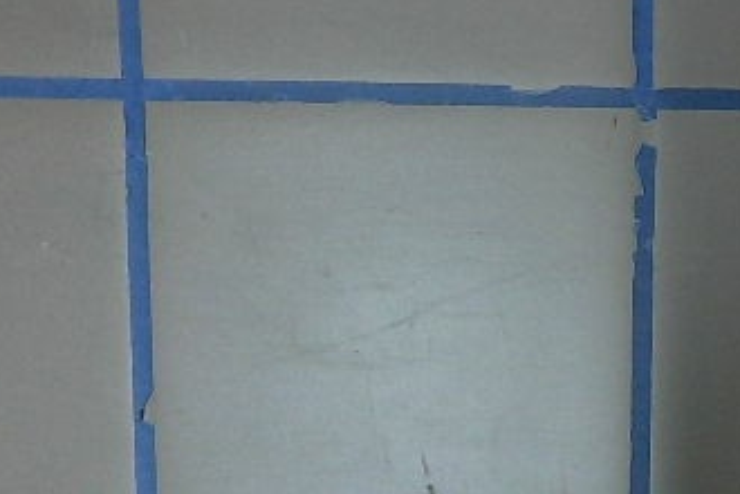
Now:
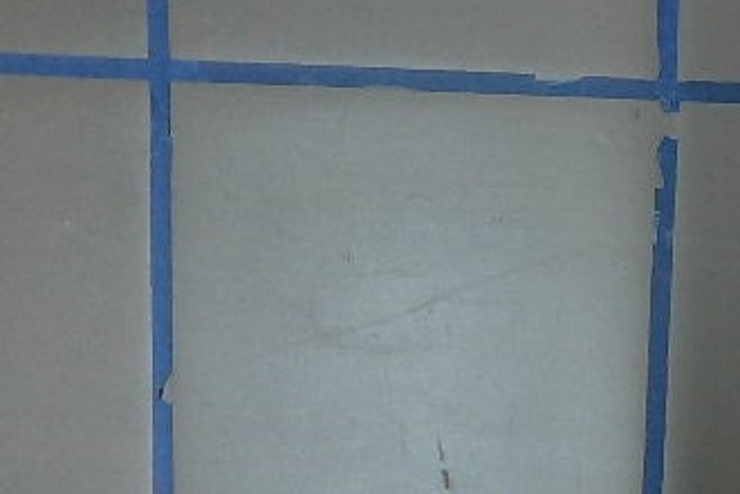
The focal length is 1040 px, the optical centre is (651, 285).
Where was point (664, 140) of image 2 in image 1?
[642, 148]
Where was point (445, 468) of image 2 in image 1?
[430, 482]
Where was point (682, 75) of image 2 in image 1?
[659, 82]
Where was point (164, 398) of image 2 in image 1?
[146, 419]
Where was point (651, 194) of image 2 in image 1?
[630, 202]
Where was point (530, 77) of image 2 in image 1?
[506, 88]
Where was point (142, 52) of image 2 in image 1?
[114, 72]
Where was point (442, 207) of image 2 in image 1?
[421, 221]
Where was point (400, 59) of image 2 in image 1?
[375, 73]
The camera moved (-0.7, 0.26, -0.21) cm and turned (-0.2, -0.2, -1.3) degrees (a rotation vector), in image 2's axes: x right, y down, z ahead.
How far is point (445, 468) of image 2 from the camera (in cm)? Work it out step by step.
Same point in image 1: (430, 482)
Lens distortion: small
With the camera's turn undone = (430, 482) rotated by (0.2, 0.2, 1.3) degrees = (430, 473)
Parallax in x = 430 − 445 = -15 px
Pixels from centre = 430 − 651 = -221 px
Depth = (focal length × move right − pixels from centre × move ahead) ÷ parallax = (1040 × (-0.7) − (-221) × (-0.21)) ÷ (-15) = (-728 − 46.41) ÷ (-15) = -774.41 ÷ (-15) = 51.6 cm
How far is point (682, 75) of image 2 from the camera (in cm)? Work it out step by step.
Same point in image 1: (659, 82)
Lens distortion: small
With the camera's turn undone = (659, 82) rotated by (0.2, 0.2, 1.3) degrees = (667, 78)
Parallax in x = 667 − 682 = -15 px
Pixels from centre = 667 − 651 = 16 px
Depth = (focal length × move right − pixels from centre × move ahead) ÷ parallax = (1040 × (-0.7) − 16 × (-0.21)) ÷ (-15) = (-728 − (-3.36)) ÷ (-15) = -724.64 ÷ (-15) = 48.3 cm
